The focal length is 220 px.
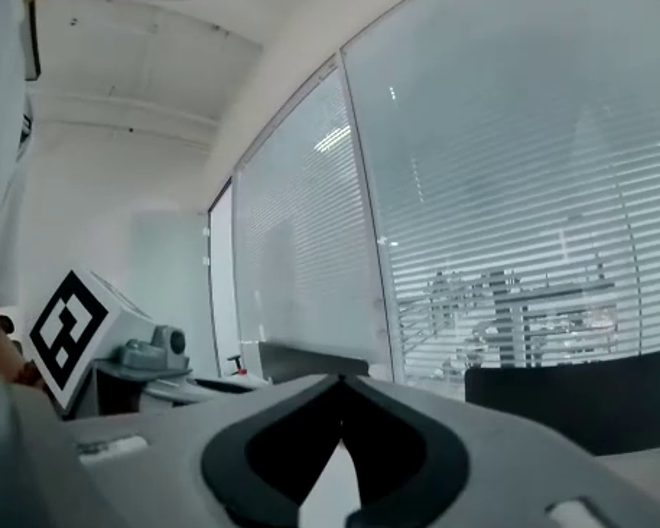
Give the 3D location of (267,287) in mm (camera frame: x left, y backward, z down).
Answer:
(332, -1145, 127)

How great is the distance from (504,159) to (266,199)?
43.62 inches

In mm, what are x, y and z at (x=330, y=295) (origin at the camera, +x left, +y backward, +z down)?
(1, -804, 115)

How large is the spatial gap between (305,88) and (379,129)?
2.093 feet

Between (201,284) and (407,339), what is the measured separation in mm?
2183

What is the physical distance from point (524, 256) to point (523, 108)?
353 millimetres

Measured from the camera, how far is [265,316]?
1175 mm

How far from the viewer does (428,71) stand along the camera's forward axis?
505 mm

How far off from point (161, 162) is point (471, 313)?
3.123 meters

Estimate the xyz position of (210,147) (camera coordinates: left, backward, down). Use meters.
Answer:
(1.496, -2.357, -1.431)

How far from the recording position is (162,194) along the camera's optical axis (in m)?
2.040

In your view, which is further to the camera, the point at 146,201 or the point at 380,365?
the point at 146,201

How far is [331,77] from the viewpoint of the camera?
82.4 centimetres

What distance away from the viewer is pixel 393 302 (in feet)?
2.003

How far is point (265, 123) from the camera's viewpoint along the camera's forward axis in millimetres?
1265

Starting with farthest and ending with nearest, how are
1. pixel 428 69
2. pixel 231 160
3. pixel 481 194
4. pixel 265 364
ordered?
pixel 231 160 > pixel 265 364 > pixel 428 69 > pixel 481 194

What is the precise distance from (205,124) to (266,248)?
224.0 centimetres

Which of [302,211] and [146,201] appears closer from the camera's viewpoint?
[302,211]

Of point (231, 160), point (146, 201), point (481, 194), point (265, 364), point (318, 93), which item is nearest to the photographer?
point (481, 194)

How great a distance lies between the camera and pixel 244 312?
1.376m

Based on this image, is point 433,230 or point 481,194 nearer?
point 481,194

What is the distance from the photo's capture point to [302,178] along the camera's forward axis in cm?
94.0

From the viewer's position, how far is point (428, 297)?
1.758 ft
